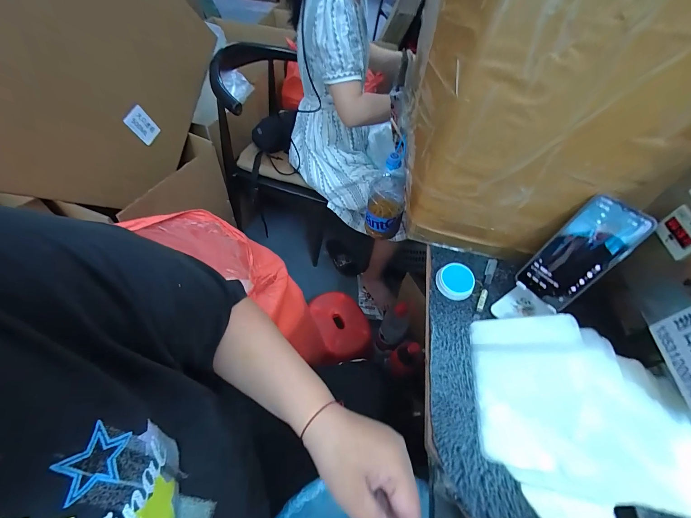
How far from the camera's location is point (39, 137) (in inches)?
33.06

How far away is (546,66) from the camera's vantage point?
1.103 feet

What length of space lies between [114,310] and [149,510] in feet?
0.51

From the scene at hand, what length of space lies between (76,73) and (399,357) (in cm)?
115.9

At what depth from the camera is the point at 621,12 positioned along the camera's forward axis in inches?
11.42

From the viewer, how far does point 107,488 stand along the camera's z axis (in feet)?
0.67

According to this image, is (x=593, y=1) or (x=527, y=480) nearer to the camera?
(x=593, y=1)

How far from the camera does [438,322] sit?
1.533 ft

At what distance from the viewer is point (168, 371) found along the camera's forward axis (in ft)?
0.88

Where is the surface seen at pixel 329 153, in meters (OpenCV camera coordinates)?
(-0.051, -0.345, 0.956)

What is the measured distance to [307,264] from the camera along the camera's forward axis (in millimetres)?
1333

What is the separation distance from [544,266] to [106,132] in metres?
1.14

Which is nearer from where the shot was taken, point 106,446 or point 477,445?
point 106,446

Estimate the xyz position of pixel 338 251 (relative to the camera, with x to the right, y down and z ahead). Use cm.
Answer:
(-3.0, -3.6, 131.6)

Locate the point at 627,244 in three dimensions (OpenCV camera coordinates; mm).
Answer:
(370, -19, 384)

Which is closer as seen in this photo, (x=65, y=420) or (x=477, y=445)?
(x=65, y=420)

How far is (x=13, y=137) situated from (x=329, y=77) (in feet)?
3.00

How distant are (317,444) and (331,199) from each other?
81.0 centimetres

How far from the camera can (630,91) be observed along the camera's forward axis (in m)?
0.32

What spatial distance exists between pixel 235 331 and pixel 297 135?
2.681 feet

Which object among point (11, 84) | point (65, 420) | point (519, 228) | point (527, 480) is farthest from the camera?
point (11, 84)

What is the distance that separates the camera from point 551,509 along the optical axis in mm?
322

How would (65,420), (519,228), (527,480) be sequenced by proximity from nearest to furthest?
(65,420) → (527,480) → (519,228)
